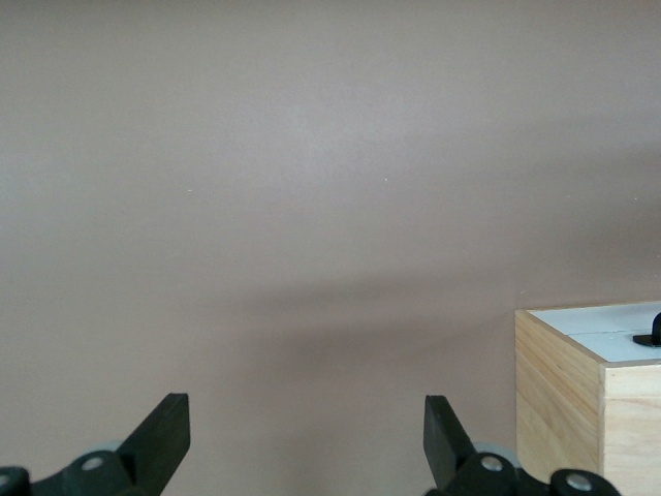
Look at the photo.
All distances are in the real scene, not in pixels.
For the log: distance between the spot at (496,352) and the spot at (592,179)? It comes to 28.1 centimetres.
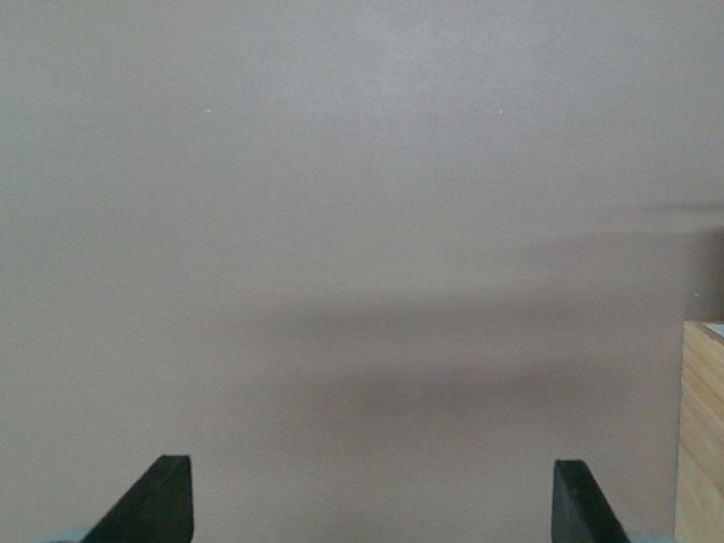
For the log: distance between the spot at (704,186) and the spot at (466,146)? It comes to 22.6 centimetres.
